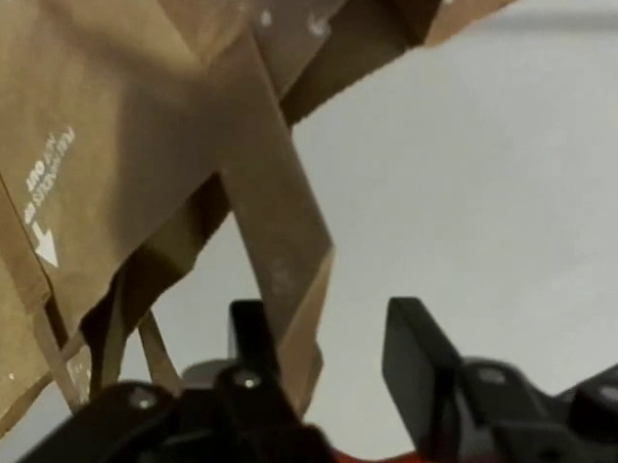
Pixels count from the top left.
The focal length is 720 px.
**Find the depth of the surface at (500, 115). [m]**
around 0.537 m

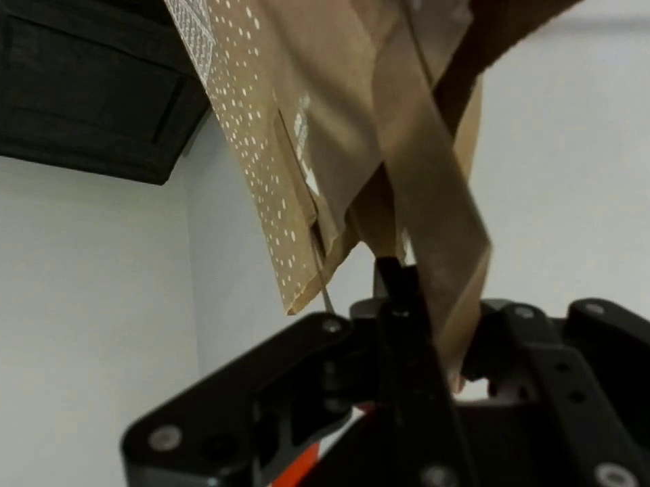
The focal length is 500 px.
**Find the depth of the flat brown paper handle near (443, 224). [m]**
around 0.125 m

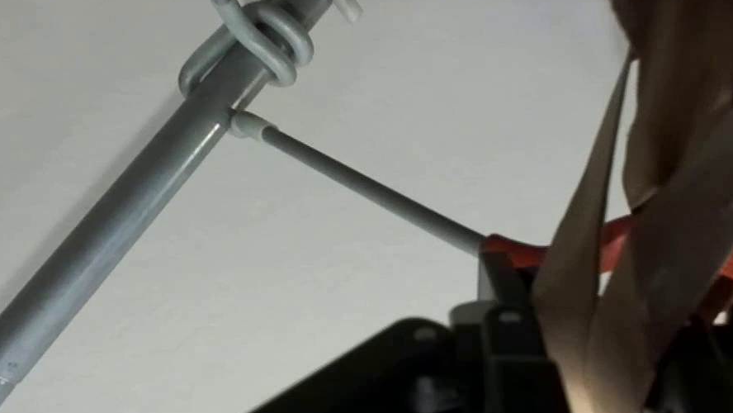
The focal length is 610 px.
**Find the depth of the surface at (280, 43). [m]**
around 0.364 m

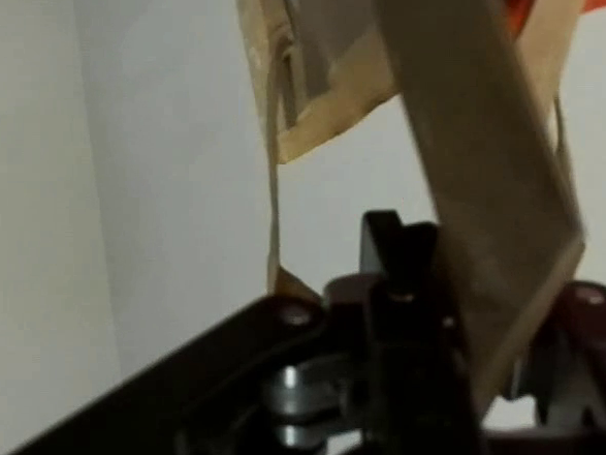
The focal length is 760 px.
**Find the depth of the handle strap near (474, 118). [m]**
around 0.124 m

